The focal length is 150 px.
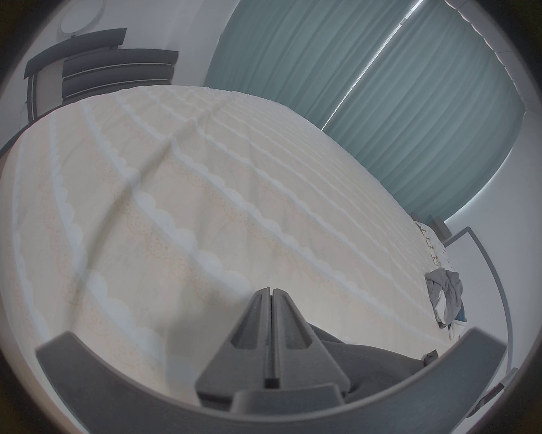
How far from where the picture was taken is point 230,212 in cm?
15.4

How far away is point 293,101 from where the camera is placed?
4.047ft

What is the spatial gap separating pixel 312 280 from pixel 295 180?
17.5 centimetres

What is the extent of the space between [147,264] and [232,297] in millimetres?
71

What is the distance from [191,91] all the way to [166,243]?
0.493 m

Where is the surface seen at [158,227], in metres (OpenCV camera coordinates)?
(-0.097, 0.009, 0.107)

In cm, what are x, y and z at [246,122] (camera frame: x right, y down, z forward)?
(-6.4, -24.4, 33.7)

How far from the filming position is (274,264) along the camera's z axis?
0.471ft

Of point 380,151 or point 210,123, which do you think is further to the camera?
point 380,151

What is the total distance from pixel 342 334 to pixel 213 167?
25.9 cm

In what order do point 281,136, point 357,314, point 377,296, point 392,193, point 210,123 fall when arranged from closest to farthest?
1. point 357,314
2. point 377,296
3. point 210,123
4. point 281,136
5. point 392,193

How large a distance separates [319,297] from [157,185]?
21.1 cm

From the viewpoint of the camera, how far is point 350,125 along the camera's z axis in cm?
112.8

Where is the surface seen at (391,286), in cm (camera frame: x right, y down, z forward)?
(24.4, 14.0, 22.4)

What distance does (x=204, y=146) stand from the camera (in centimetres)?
20.1

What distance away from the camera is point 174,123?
202mm

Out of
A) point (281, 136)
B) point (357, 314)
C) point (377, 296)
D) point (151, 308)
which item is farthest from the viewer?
point (281, 136)

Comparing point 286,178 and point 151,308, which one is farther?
point 286,178

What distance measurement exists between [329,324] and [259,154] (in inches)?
10.98

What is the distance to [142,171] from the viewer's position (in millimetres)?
121

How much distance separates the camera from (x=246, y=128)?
1.028 ft

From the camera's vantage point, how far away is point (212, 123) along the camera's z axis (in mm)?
257

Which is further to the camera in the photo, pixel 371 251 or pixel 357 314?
pixel 371 251
